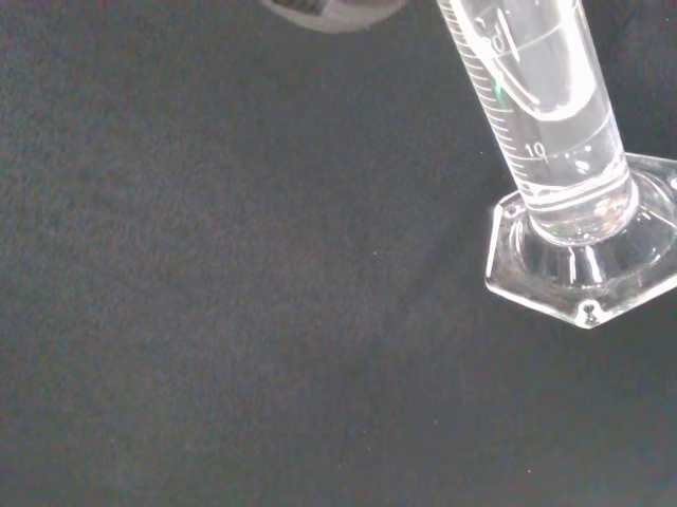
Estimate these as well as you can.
What distance is there between point column 21, row 426 and point column 10, row 184?
A. 17 centimetres B. 7 centimetres C. 26 centimetres D. 11 centimetres
Answer: D.
Of point column 36, row 416 and point column 108, row 79, which lies nearer to the camera?
A. point column 36, row 416 B. point column 108, row 79
Answer: B.
Tell me how far into the scene point column 536, row 346 sits, measured from the camera.
A. 12 centimetres B. 34 centimetres C. 20 centimetres D. 59 centimetres
Answer: B.
Give me the direct distance from point column 108, row 79 to point column 536, row 346.
A. 24 centimetres B. 93 centimetres C. 12 centimetres D. 48 centimetres
Answer: A.
What distance separates point column 10, row 184 from the camera?
A. 53 centimetres B. 25 centimetres
Answer: B.
What's the depth of point column 352, row 185 in this frame?
A. 5 centimetres B. 16 centimetres C. 29 centimetres D. 9 centimetres
Answer: C.
